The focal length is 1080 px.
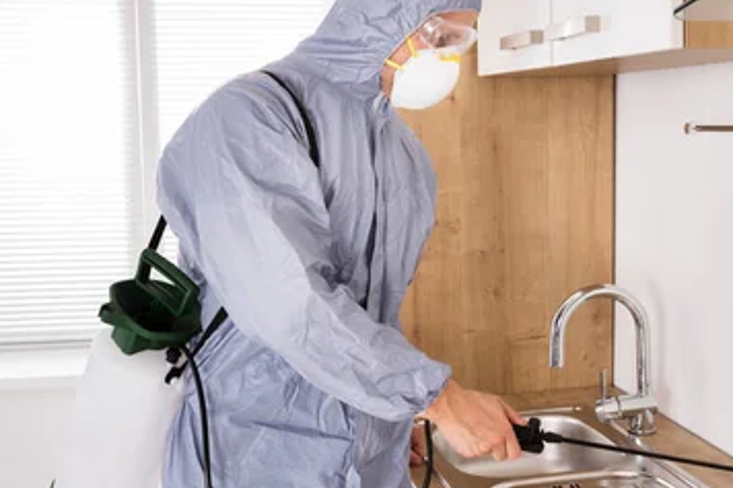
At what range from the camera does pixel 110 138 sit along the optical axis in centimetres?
303

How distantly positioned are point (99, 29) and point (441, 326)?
1365 millimetres

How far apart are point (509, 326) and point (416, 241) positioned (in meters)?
0.76

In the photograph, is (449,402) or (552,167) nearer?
(449,402)

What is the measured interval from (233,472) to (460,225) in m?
0.92

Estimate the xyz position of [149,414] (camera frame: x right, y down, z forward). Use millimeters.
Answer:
(-297, 235, 1496)

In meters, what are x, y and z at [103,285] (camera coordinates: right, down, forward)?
(-0.73, 0.12, 3.05)

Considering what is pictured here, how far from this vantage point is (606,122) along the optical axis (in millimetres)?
2300

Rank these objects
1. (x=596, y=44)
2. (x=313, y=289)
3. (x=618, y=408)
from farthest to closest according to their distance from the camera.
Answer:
(x=618, y=408)
(x=596, y=44)
(x=313, y=289)

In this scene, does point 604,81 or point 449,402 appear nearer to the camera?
point 449,402

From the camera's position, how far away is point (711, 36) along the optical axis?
1.37 meters

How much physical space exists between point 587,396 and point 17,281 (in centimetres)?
162

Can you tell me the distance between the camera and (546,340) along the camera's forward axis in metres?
2.33

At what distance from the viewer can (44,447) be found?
2.87m

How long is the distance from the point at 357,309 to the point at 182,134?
330mm

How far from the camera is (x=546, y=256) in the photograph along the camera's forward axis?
7.58 ft

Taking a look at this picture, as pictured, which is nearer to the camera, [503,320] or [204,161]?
[204,161]

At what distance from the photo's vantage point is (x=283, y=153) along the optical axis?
137 cm

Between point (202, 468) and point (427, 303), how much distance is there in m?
0.86

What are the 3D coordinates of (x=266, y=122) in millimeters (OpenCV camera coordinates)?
(-127, -155, 1387)

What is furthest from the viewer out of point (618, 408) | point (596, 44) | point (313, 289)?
point (618, 408)

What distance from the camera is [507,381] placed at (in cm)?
233

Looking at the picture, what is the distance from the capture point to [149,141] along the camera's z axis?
9.96 feet
